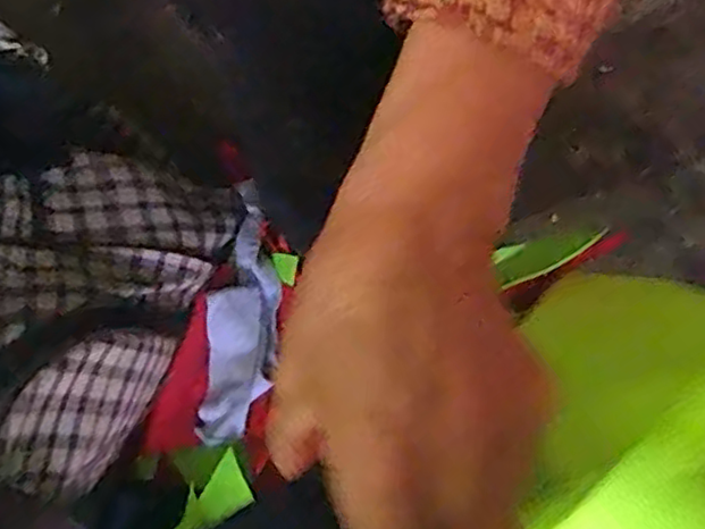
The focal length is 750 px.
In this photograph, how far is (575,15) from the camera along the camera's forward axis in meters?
0.239

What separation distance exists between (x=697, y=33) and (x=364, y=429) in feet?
1.697

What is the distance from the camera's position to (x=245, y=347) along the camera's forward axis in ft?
1.523

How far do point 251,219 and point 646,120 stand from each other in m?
0.315

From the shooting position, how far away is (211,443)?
0.461 meters

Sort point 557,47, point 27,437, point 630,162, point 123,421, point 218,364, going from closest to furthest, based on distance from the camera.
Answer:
point 557,47, point 27,437, point 123,421, point 218,364, point 630,162

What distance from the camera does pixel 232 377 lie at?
0.464 m

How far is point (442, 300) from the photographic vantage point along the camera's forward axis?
0.215m

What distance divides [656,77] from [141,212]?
15.92 inches

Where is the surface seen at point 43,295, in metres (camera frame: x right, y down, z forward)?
(-0.154, 0.016, 0.379)

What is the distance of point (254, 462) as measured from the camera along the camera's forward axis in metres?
0.448

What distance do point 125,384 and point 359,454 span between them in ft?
0.800

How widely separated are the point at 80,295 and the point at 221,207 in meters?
0.131

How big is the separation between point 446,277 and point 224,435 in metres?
0.279

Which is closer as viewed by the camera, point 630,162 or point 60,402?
point 60,402

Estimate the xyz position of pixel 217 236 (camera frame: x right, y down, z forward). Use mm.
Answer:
(-87, -18, 484)

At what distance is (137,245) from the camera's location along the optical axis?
1.436 feet

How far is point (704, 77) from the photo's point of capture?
1.904ft

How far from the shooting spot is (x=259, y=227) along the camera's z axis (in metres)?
0.494

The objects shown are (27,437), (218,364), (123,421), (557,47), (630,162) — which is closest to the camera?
(557,47)

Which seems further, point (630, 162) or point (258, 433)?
point (630, 162)

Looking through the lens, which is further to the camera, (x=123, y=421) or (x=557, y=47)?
(x=123, y=421)

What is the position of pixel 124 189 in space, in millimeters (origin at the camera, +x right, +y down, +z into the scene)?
(-136, -45, 450)
